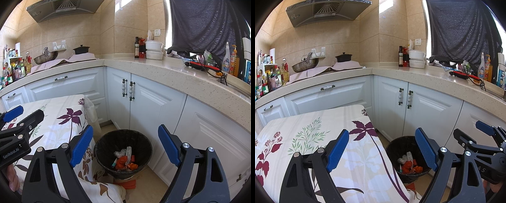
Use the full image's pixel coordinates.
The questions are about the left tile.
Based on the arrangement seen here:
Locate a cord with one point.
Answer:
[202, 66]

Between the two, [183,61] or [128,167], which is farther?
[183,61]

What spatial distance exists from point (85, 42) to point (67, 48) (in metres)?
0.269

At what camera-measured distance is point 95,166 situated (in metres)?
0.398

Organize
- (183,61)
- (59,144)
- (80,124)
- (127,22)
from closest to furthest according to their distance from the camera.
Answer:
(59,144) < (80,124) < (183,61) < (127,22)

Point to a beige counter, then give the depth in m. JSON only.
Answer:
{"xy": [156, 65], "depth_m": 0.340}

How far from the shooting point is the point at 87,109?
1.912 ft

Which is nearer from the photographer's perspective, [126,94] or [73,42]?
[126,94]

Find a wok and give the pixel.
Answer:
(46, 56)

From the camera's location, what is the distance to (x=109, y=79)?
861mm

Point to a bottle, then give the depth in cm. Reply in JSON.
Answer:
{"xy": [137, 47], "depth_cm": 87.3}

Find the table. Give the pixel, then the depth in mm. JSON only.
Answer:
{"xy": [51, 114], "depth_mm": 350}

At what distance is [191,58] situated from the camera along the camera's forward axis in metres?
0.631

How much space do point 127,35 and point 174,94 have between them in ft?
2.868

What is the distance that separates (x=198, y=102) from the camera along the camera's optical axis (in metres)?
0.249

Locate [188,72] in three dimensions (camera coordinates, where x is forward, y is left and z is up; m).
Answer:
(0.260, -0.205, 0.092)

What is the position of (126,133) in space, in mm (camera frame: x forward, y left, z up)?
(531, -3, -187)

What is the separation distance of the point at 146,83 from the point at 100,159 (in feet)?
1.378

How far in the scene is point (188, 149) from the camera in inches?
2.56

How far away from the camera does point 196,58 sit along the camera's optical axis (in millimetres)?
593

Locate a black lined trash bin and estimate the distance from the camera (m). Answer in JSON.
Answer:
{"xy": [108, 143], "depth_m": 0.494}

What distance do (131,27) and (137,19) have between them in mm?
163

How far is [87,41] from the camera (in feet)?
3.545
